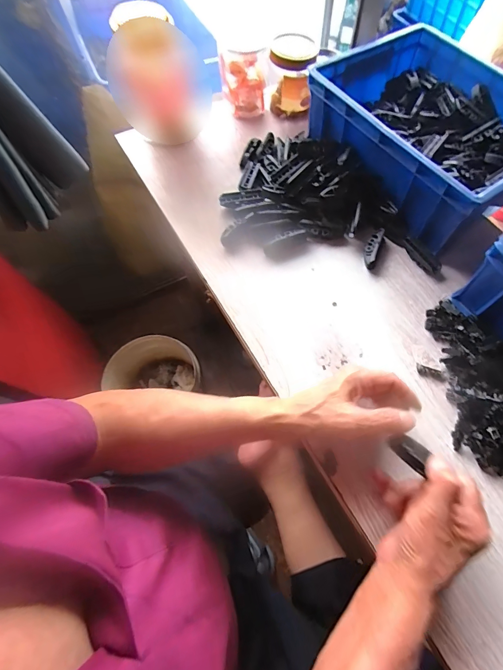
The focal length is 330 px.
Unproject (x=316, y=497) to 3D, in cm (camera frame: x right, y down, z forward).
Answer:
(10.4, 25.1, 52.0)

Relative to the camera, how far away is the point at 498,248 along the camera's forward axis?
34.6cm

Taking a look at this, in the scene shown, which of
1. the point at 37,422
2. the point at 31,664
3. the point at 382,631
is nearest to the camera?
the point at 31,664

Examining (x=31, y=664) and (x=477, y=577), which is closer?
(x=31, y=664)

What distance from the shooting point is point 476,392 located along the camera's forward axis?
1.253 ft

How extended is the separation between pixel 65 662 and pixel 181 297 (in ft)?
3.808

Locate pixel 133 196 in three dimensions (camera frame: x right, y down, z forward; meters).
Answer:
(-0.354, -0.431, 1.048)

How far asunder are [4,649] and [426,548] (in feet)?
0.919

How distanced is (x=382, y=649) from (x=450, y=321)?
35.8cm

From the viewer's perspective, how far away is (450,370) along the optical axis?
408 mm

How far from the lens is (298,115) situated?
0.619m

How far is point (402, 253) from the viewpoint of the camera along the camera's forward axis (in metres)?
0.491

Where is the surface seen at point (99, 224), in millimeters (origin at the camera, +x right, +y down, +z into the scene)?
(-499, -373, 1152)

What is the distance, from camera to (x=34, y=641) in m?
0.206

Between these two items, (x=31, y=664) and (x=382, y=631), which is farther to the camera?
(x=382, y=631)

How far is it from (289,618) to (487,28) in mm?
1945

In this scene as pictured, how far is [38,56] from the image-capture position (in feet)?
2.502

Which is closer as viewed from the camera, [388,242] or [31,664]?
[31,664]

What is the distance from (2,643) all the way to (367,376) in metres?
0.310

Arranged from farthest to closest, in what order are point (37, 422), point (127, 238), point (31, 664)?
point (127, 238) > point (37, 422) > point (31, 664)

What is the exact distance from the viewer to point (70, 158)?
682 mm

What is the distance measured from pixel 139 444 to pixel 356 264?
376 mm

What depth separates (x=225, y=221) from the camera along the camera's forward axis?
529 millimetres
